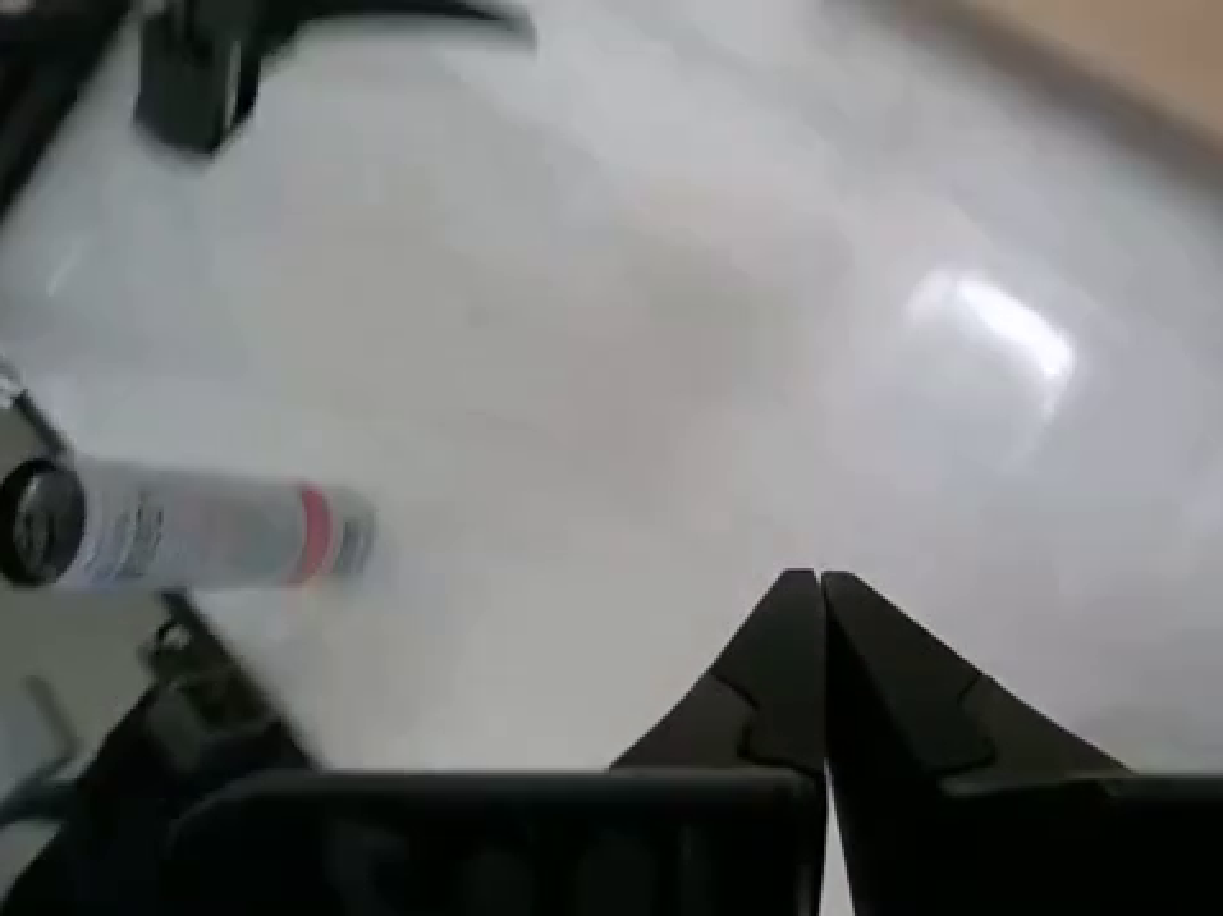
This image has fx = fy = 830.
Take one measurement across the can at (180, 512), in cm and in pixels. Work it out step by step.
Actual size ≈ 5.3 cm
Endpoints: (180, 472), (180, 587)
Apparent size = 587 - 472 = 115 px
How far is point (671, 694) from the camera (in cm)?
40.1
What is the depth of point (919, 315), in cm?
39.5
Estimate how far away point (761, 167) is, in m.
0.433
